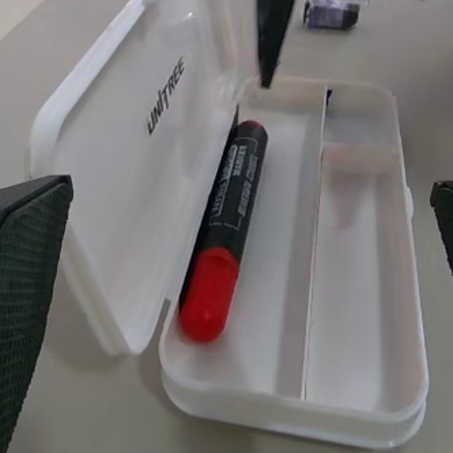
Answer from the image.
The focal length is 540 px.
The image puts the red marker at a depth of 19 centimeters.
